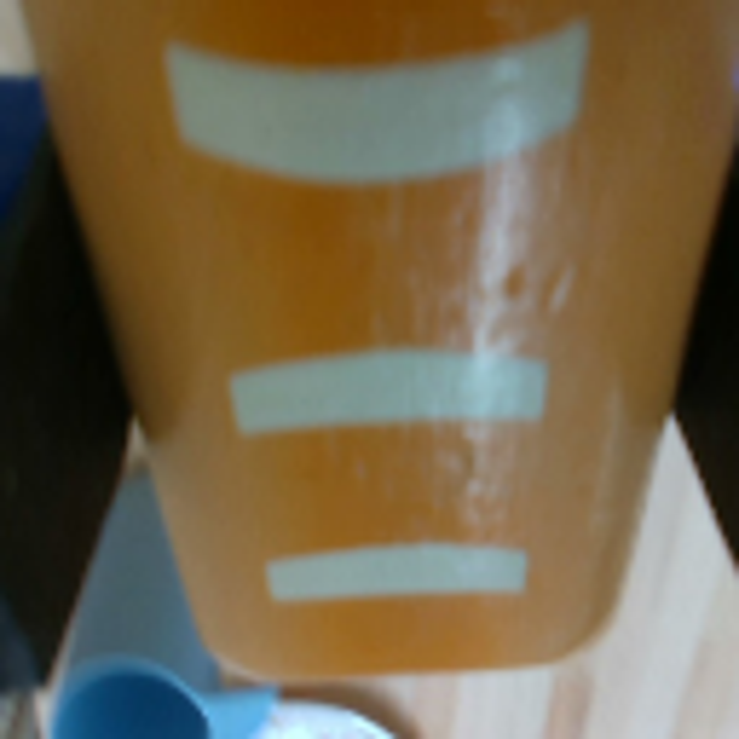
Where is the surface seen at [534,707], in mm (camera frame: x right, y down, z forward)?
(121, 189, 533)

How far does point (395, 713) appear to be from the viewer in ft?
1.737

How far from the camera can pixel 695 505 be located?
17.60 inches

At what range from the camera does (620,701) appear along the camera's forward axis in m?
0.528

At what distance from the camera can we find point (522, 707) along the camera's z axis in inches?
20.97

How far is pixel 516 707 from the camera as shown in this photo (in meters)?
0.533

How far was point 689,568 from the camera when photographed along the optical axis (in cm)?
46.9

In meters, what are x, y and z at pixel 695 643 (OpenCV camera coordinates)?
(0.226, 0.144, 0.500)

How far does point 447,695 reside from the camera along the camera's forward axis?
526mm

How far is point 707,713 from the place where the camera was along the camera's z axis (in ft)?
1.744

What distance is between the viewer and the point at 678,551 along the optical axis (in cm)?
46.3
